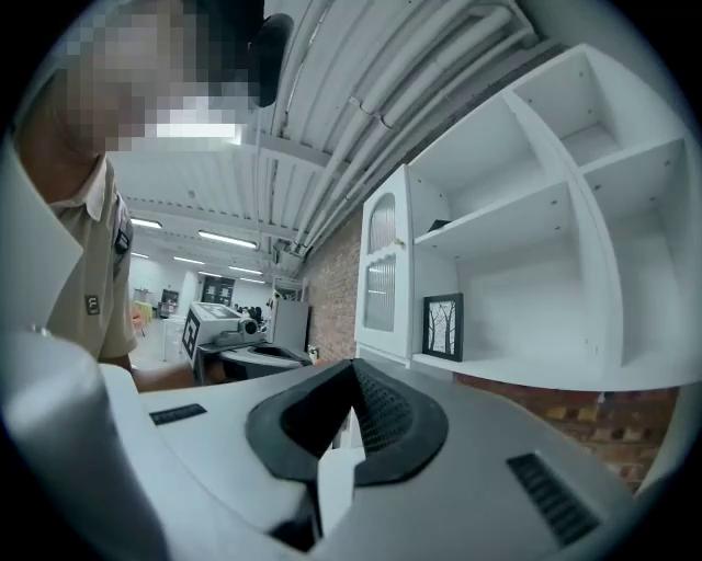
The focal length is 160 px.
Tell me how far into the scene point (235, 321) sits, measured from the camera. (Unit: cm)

approximately 19.1 centimeters

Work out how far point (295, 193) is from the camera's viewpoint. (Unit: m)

approximately 2.132 meters

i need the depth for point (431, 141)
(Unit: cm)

approximately 84.1 centimeters

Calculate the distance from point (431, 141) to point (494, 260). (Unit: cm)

approximately 92.9 centimeters

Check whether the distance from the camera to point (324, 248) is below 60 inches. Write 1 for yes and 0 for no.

0

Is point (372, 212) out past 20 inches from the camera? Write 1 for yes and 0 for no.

1

